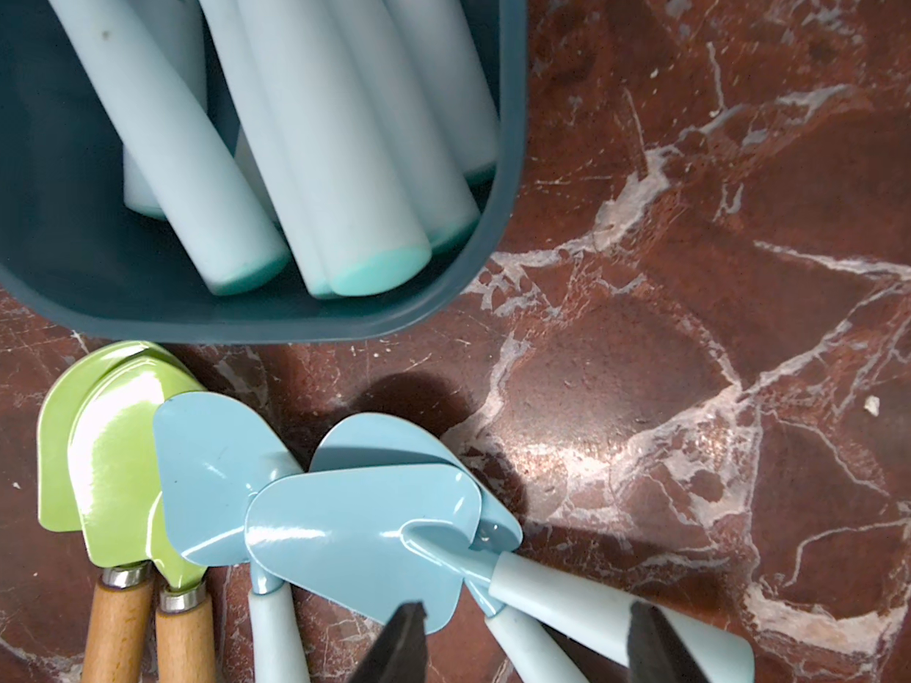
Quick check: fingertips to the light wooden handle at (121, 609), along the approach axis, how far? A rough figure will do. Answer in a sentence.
The forward distance from the fingertips along the gripper's pointing direction to the light wooden handle at (121, 609) is 9 centimeters.
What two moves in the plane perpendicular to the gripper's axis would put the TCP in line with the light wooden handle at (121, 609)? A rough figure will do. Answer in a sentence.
In the gripper's own frame, pointing the fingers straight at the light wooden handle at (121, 609) calls for a shift of 19 centimeters to the left and 12 centimeters down.
